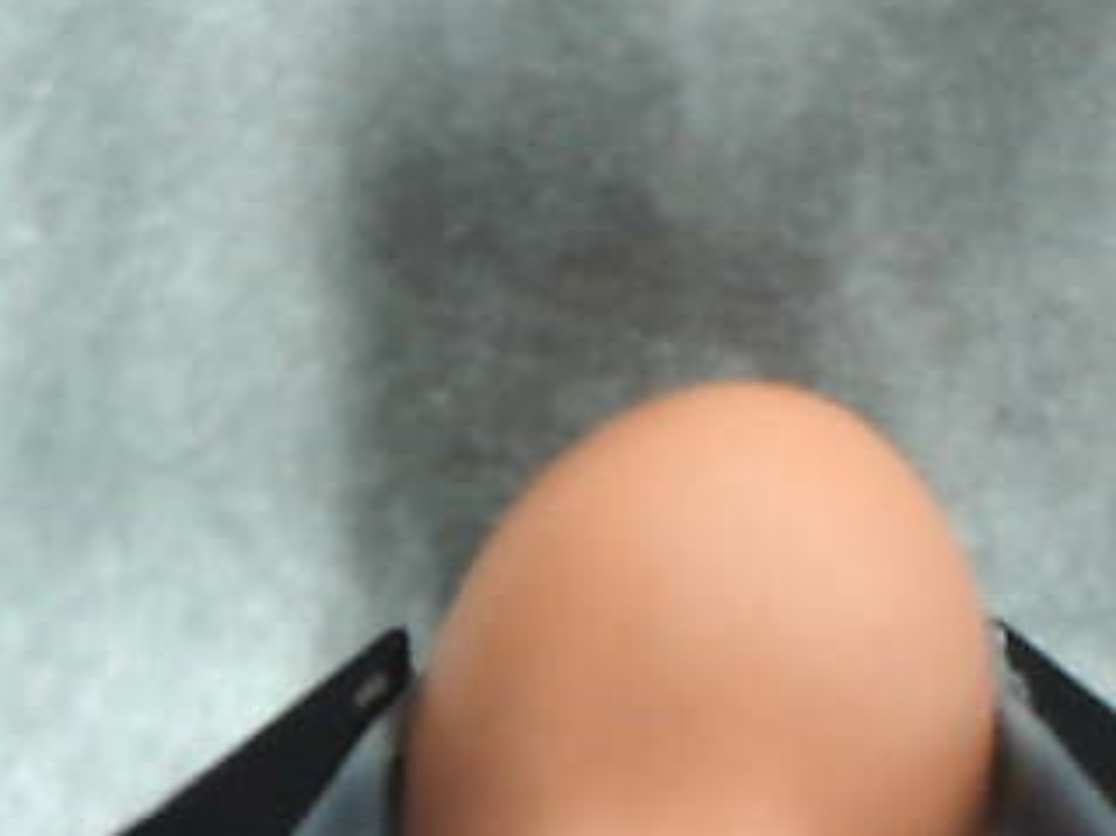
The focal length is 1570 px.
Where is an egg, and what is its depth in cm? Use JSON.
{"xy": [704, 718], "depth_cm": 9.7}
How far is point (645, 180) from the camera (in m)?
0.136
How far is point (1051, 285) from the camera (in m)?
0.137
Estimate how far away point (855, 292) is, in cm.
13.7
